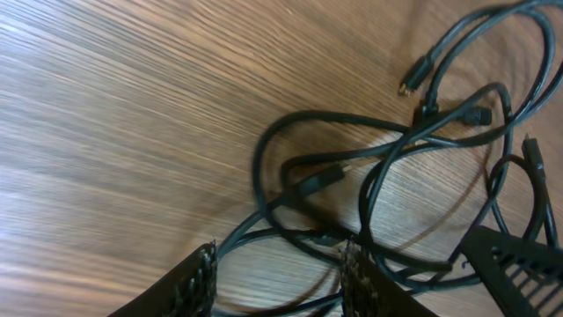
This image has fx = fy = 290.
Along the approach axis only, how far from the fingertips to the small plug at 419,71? 0.134 m.
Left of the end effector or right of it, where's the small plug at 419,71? Right.
